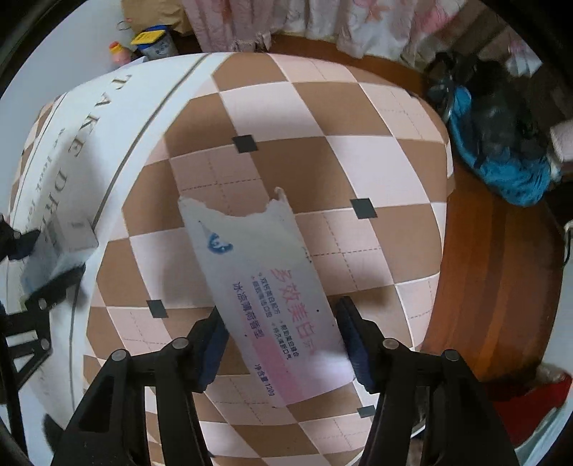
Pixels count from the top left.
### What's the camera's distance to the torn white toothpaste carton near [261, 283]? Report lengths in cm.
Roughly 9.5 cm

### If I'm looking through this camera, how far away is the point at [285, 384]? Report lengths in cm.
Roughly 9.0 cm

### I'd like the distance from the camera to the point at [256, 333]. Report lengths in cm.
Roughly 9.2 cm

